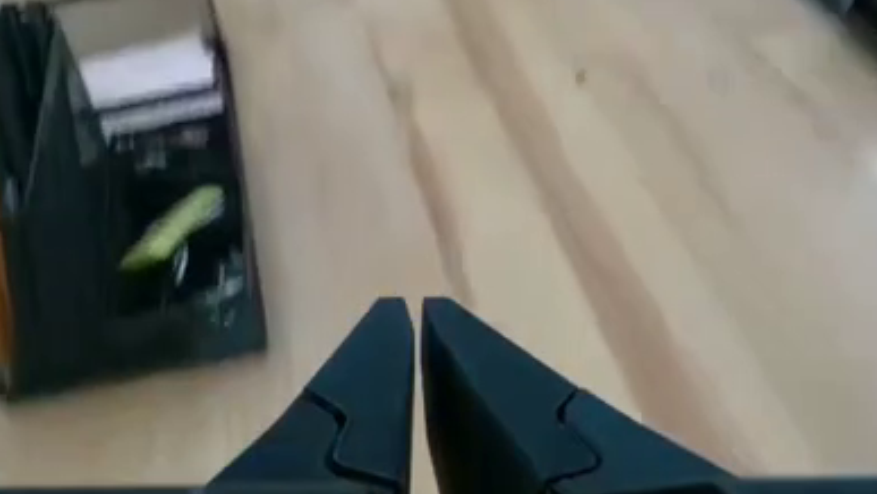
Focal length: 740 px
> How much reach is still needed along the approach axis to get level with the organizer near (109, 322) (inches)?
roughly 5.3 in
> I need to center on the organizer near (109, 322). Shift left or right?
left
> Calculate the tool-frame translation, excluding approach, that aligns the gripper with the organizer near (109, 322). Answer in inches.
3.6 in to the left, 3.0 in down
